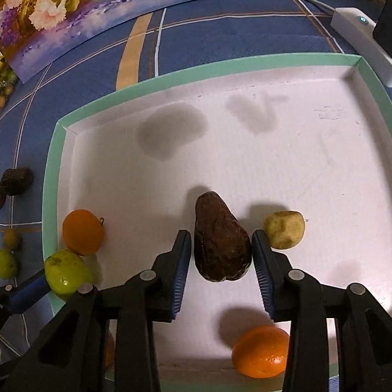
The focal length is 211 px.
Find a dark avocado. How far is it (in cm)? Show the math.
Position in the image: (221, 242)
Endpoints: (193, 236), (249, 236)
Span in the image = 249 − 193 = 56 px
Actual span ≈ 3.1 cm
Distance from the camera = focal length × actual span / span in the image = 211 × 3.1 / 56 = 11.7 cm
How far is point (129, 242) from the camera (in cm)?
14.2
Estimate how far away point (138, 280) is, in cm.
7.2
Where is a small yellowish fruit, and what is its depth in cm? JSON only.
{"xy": [284, 230], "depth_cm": 11.1}
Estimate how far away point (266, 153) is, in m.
0.145
